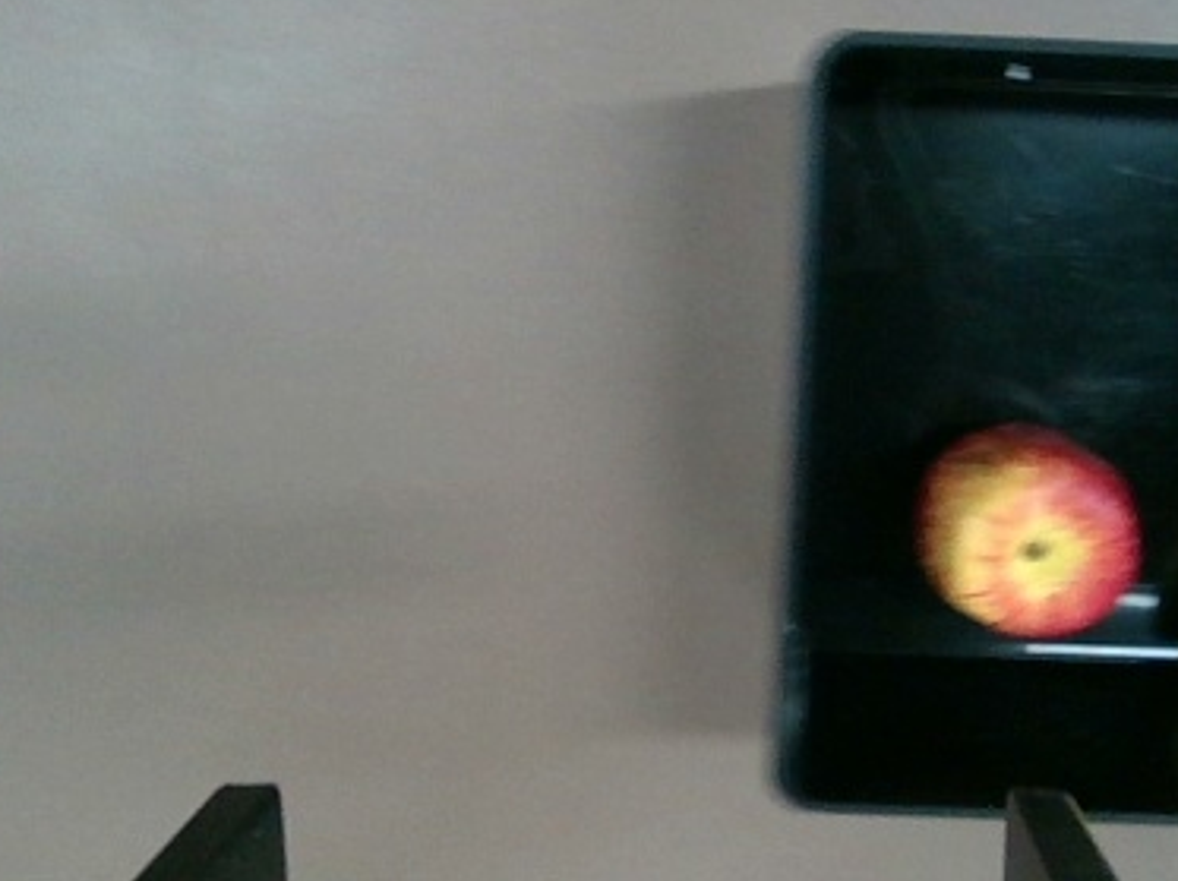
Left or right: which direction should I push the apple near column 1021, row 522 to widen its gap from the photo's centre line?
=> Right
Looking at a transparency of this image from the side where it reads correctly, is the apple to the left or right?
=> Right
